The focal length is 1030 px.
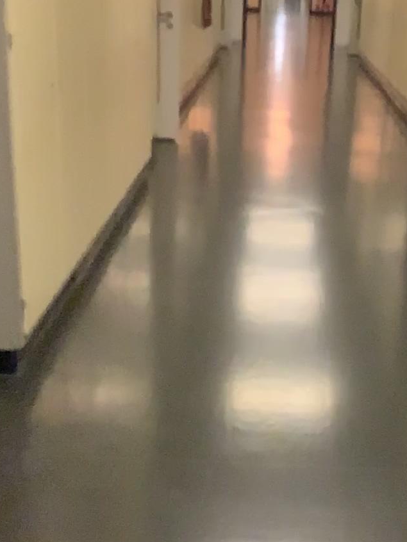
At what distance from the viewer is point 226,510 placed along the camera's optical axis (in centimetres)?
278

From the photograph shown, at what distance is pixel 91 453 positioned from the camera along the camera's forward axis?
3093mm

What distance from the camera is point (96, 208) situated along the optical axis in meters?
4.98

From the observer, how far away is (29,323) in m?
3.87

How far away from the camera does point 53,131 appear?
13.6ft

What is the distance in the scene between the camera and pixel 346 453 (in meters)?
3.12

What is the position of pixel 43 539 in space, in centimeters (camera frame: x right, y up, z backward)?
(-41, -69, -261)

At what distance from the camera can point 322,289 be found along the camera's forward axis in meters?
4.66

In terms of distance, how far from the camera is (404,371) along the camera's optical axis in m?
3.76

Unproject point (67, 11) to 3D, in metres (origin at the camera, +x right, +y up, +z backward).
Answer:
(-0.54, 1.04, -4.28)

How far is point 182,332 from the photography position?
4.08 meters
